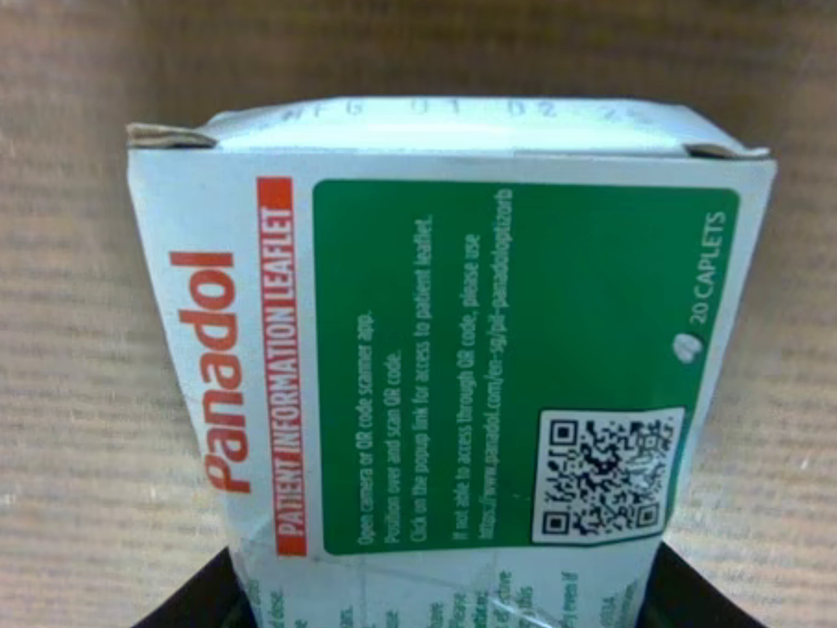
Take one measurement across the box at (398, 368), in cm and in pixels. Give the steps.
Real size ≈ 4.8 cm
Endpoints: (176, 368), (719, 368)
Apparent size = 719 - 176 = 543 px
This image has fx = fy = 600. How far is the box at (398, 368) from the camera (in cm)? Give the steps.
Distance = focal length · real size / apparent size = 600 · 4.8 / 543 = 5.3 cm
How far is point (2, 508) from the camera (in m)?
0.105
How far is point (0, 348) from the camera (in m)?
0.093
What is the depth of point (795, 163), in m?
0.079
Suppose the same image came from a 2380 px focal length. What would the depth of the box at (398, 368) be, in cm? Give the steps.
Distance = focal length · real size / apparent size = 2380 · 4.8 / 543 = 21.0 cm
